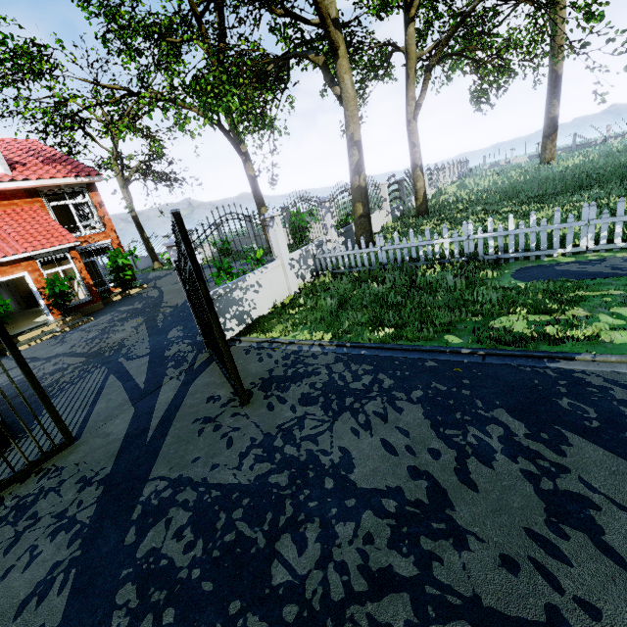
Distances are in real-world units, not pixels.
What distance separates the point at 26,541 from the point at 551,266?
991cm

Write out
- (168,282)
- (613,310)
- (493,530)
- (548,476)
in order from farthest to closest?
(168,282), (613,310), (548,476), (493,530)

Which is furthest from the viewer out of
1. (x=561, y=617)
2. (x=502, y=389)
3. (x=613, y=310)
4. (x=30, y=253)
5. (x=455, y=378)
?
(x=30, y=253)

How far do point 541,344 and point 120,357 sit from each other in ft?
30.5

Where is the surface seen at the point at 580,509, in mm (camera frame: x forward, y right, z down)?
(2475, 2107, 1550)

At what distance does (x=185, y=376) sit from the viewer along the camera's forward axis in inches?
250

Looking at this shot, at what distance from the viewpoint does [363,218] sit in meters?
11.7

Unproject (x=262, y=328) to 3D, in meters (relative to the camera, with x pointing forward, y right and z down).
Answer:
(7.87, -1.29, 0.38)

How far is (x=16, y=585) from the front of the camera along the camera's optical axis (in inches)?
118

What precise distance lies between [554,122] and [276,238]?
28.3 meters

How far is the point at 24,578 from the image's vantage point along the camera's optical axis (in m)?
3.03

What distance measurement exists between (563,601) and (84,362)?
1022 centimetres

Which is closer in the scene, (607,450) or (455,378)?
(607,450)

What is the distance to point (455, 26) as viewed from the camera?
11578 millimetres

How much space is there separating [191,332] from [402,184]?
1592 cm

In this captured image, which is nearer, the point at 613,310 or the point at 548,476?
the point at 548,476

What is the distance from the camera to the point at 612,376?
12.2ft

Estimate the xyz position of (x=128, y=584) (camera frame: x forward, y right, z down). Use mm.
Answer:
(2748, -1619, 2374)

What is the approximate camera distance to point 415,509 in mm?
2771

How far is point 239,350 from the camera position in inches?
275

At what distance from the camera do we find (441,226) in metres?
12.8

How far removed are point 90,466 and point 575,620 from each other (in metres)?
5.31

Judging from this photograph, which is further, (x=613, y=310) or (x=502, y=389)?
(x=613, y=310)
